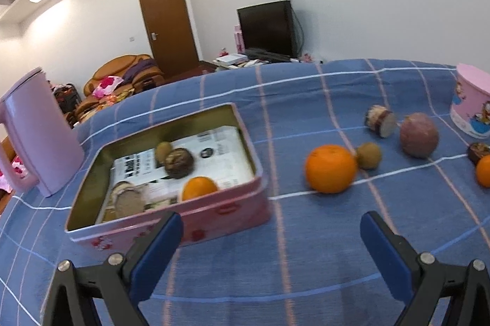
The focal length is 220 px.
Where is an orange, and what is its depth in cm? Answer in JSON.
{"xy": [330, 167], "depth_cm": 17.2}
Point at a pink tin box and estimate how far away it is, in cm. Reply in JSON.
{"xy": [237, 208], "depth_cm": 15.1}
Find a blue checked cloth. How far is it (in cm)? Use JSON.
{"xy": [293, 291], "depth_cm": 12.2}
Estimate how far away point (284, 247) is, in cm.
15.2
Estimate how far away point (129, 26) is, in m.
2.774
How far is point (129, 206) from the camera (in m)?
0.176
